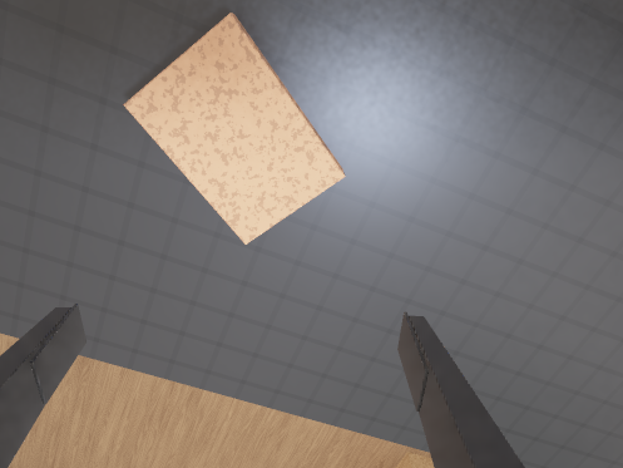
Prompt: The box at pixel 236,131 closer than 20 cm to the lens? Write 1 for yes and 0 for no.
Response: 0

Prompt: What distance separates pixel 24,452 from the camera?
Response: 156 cm

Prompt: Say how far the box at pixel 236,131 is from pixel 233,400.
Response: 139 cm

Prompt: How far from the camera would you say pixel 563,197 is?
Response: 33 cm

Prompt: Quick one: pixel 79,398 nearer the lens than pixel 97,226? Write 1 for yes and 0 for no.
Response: 0

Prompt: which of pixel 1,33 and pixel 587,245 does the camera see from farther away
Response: Pixel 587,245

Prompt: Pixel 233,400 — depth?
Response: 149 cm

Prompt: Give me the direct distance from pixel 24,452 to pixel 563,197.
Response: 192 cm

